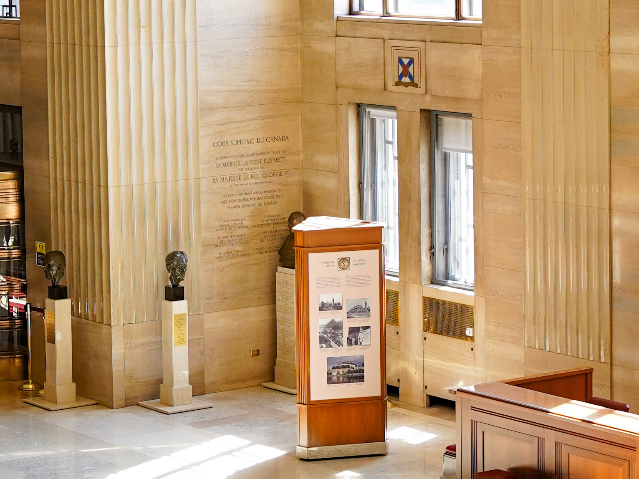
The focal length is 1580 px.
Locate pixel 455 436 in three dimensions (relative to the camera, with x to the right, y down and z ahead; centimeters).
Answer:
(92, 135, 1099)

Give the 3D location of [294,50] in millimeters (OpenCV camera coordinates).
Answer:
(-231, -1705, 14339)

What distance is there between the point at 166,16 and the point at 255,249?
2.36 m

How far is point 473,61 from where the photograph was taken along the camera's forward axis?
12797 mm

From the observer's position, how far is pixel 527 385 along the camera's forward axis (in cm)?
1080

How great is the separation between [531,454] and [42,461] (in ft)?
12.8

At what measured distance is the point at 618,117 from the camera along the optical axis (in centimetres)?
1165

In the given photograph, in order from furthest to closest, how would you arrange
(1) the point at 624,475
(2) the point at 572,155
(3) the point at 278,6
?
1. (3) the point at 278,6
2. (2) the point at 572,155
3. (1) the point at 624,475

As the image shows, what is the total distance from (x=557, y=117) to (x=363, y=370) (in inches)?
93.3

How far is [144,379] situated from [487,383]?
13.0 feet

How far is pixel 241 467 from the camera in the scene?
1171 centimetres

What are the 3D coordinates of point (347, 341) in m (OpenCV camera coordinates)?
(0.21, 0.76, 11.84)

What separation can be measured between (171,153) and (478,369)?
125 inches

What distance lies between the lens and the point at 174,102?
13.6 meters

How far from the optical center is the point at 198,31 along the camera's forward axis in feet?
44.9

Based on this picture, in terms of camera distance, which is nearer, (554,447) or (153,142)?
(554,447)

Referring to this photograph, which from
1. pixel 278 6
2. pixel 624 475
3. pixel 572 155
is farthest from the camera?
pixel 278 6

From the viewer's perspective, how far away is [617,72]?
38.1 feet

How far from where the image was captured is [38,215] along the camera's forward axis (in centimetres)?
1439

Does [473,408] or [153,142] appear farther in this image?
[153,142]

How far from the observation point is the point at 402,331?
13857mm

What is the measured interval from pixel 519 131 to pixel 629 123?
1.11 m
